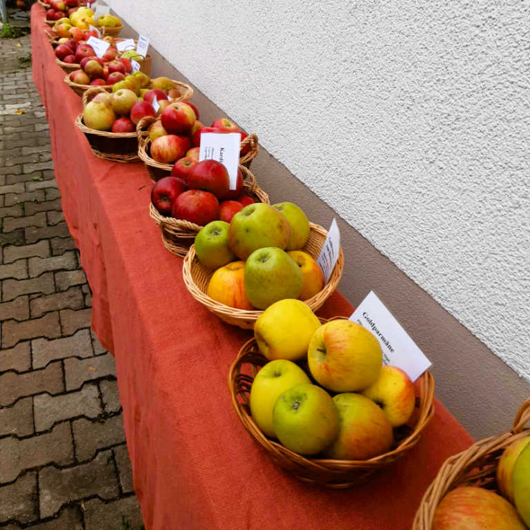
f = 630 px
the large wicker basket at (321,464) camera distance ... 65.8 centimeters
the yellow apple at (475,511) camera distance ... 56.5 centimeters
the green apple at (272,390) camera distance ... 70.6 centimeters
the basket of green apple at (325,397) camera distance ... 67.5 centimeters
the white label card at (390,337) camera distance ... 76.0 centimeters
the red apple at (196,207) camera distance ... 101.1 centimeters
